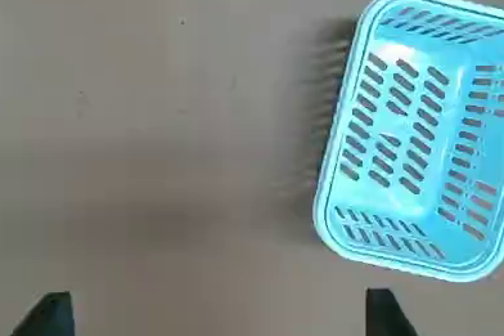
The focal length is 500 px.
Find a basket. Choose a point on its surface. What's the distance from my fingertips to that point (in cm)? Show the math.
Where the fingertips would meet: at (223, 294), depth ≈ 15.6 cm
Basket: at (405, 119), depth ≈ 63.3 cm
Ahead = object depth - fingertip depth = 63.3 - 15.6 = 47.7 cm
Right of the fingertips ≈ 20.5 cm
Down from the fingertips ≈ -5.5 cm
Distance = √(ahead² + right² + down²) = √(47.7² + 20.5² + (-5.5)²) = 52.2 cm
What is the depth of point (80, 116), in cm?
63.0
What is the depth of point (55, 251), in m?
0.646
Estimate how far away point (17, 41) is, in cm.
62.0
